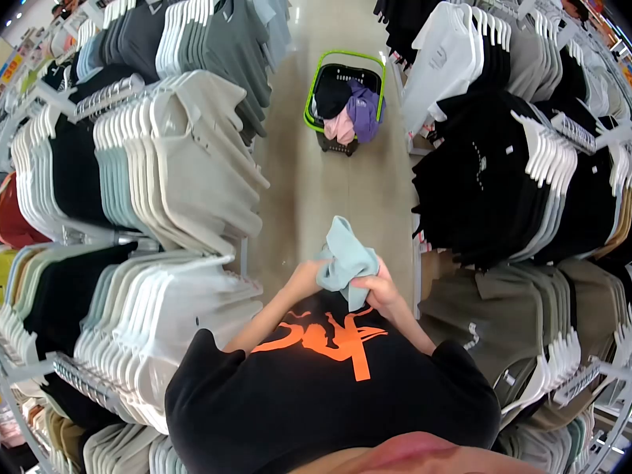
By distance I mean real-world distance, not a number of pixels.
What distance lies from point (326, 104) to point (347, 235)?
96.8cm

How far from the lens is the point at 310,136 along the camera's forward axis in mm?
1598

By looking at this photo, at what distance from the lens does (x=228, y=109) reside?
2.280 ft

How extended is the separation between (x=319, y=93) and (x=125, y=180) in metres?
1.035

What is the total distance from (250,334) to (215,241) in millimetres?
279

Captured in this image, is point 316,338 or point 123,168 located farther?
point 123,168

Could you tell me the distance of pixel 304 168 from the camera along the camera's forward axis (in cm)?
158.5

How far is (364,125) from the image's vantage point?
106.5cm

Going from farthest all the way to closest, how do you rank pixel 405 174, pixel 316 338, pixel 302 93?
pixel 302 93, pixel 405 174, pixel 316 338

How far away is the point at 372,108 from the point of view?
3.550 feet

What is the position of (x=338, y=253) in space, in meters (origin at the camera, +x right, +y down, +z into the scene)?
(0.030, 0.022, 0.323)

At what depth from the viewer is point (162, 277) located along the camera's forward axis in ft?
1.452

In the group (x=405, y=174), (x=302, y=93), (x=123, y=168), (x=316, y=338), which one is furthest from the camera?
(x=302, y=93)

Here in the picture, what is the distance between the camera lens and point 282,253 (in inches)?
60.98

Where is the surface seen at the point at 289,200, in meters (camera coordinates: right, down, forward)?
(-0.166, -0.234, 1.544)

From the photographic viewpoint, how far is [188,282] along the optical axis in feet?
1.605

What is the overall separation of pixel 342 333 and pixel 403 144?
1.513 m

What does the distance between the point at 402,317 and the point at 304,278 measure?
20.9 centimetres

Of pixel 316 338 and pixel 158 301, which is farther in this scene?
pixel 158 301

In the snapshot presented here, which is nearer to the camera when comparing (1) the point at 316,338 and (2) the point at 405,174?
(1) the point at 316,338

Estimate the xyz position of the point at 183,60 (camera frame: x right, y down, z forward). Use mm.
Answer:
(-396, -531, 508)

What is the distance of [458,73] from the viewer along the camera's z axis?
0.604m

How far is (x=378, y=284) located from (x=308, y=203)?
1.287 m
